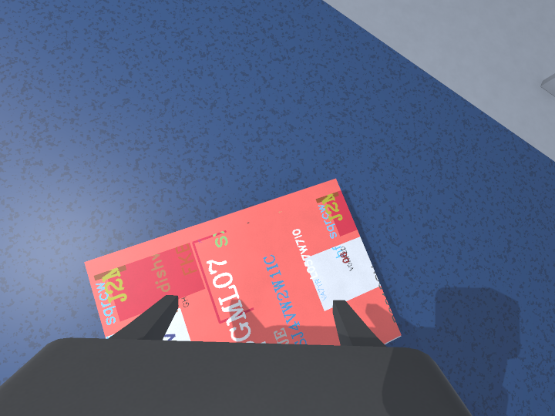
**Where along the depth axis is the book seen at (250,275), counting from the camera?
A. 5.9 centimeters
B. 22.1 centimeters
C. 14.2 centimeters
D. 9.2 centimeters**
B. 22.1 centimeters

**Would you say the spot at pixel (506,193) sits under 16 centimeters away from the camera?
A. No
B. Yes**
A. No

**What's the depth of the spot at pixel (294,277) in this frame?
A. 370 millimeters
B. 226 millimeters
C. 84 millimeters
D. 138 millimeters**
B. 226 millimeters

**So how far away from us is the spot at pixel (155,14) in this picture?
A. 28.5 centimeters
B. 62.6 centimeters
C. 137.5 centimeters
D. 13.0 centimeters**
A. 28.5 centimeters

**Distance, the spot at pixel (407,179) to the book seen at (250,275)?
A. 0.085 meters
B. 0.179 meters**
B. 0.179 meters

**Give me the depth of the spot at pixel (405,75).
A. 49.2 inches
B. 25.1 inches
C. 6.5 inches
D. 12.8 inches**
D. 12.8 inches

